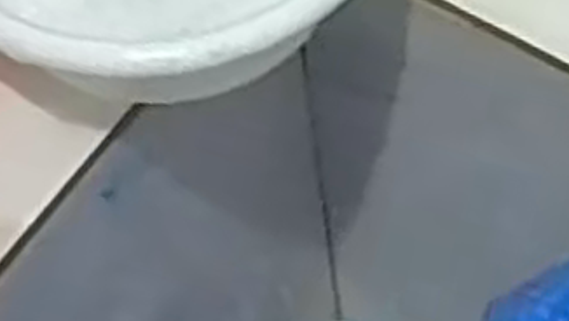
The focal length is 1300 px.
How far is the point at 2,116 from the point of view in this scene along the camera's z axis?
0.555 m

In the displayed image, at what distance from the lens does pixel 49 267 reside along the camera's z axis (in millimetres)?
566

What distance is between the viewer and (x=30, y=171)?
0.545m

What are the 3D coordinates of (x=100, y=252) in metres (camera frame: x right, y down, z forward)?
(-0.088, 0.044, 0.619)

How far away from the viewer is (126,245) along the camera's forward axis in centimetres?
66.2

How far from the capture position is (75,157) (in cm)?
54.7

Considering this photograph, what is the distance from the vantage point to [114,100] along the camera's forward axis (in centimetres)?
55.1

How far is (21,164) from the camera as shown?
1.794ft

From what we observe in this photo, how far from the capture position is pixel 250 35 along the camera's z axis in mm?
478

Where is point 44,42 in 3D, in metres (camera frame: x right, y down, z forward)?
(-0.089, -0.044, 0.478)

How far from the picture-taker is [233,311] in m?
0.881

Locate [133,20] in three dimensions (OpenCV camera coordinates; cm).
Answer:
(-6.4, -6.0, 54.9)
